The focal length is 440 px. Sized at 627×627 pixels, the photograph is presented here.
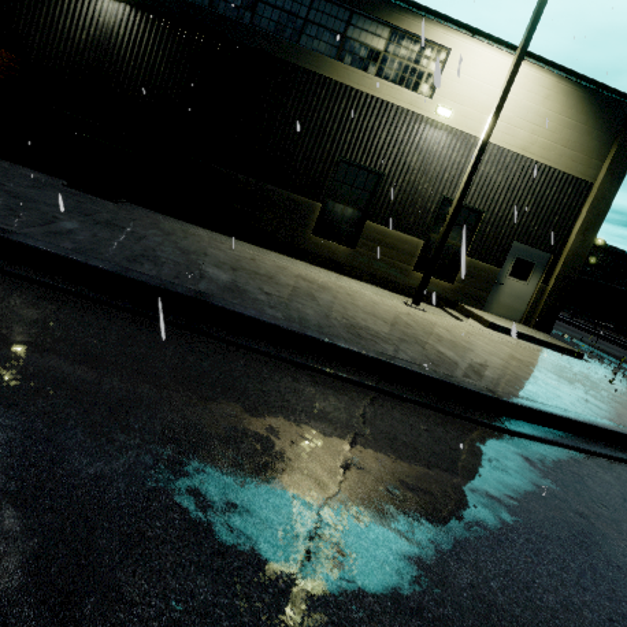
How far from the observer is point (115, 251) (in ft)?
18.8

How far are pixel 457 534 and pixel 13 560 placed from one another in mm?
2704

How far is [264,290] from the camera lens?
6832 mm

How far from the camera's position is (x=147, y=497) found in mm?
2383

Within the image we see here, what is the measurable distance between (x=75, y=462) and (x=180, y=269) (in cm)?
403

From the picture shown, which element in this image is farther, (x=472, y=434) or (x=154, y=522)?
(x=472, y=434)

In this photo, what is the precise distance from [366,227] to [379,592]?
1202cm

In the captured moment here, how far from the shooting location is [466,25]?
12215mm

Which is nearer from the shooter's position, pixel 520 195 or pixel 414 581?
pixel 414 581

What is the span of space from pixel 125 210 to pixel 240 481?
320 inches

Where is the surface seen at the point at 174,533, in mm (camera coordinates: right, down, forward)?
(-700, 1076, 2254)

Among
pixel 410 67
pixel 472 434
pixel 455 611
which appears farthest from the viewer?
pixel 410 67

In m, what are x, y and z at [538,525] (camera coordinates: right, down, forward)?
(1.79, 1.67, 3.90)

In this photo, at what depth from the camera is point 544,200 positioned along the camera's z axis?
46.8ft

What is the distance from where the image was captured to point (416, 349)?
7002 mm

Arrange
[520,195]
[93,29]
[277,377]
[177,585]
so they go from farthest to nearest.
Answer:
[520,195] > [93,29] > [277,377] > [177,585]

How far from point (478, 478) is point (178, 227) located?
776 centimetres

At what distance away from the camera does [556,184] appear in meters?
14.2

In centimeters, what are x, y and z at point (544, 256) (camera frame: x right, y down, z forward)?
(752, -197, 1497)

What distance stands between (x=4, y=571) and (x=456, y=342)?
8.28m

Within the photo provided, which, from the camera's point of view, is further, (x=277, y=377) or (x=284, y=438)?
(x=277, y=377)

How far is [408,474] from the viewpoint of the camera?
380cm

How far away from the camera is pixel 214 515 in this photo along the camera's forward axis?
2.48 metres
